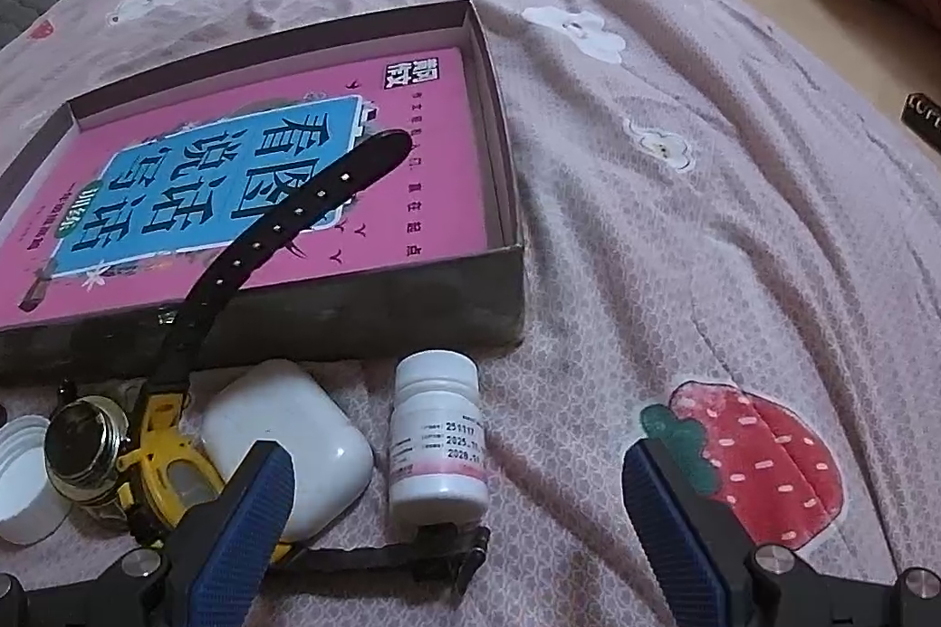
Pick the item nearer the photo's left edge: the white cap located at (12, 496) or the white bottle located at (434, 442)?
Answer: The white cap.
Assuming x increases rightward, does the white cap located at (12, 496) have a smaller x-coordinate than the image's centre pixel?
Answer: Yes.
